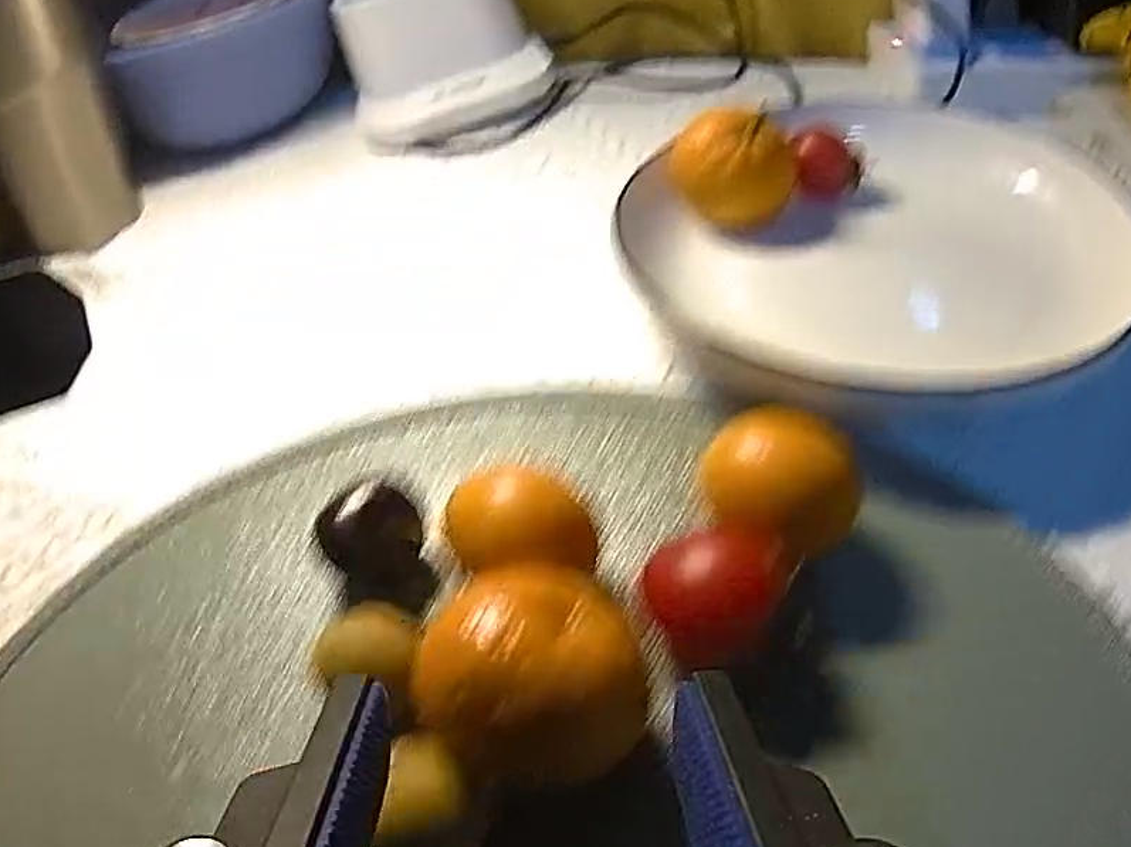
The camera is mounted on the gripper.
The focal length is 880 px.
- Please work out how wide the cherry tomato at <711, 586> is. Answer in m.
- 0.028 metres
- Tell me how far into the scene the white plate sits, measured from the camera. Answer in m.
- 0.263 metres
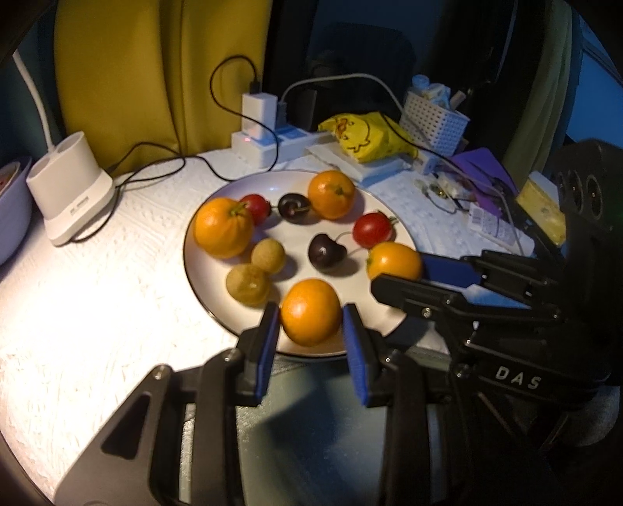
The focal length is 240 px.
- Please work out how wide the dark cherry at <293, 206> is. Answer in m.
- 0.027 metres
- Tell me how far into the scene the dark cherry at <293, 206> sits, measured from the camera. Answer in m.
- 0.197 metres
